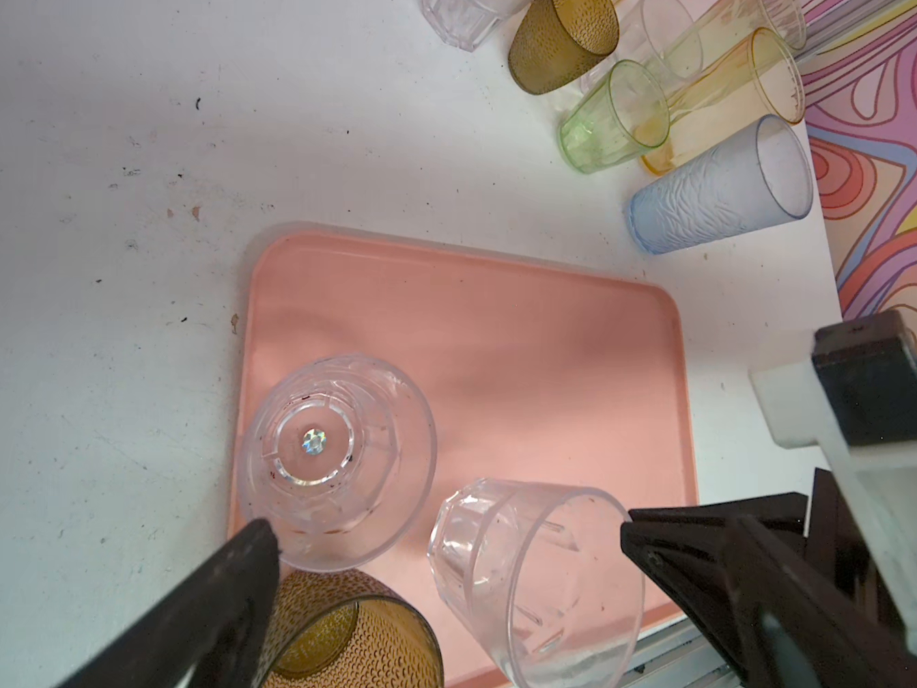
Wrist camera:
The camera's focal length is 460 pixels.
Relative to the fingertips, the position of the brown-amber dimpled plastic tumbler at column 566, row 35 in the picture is higher.
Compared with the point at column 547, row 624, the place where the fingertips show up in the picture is higher.
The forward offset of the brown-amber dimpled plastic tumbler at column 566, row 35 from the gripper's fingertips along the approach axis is 33.3 centimetres.
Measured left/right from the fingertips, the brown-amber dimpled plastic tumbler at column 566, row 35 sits 5.6 centimetres right.
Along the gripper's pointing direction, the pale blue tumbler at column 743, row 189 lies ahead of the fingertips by 28.8 centimetres.
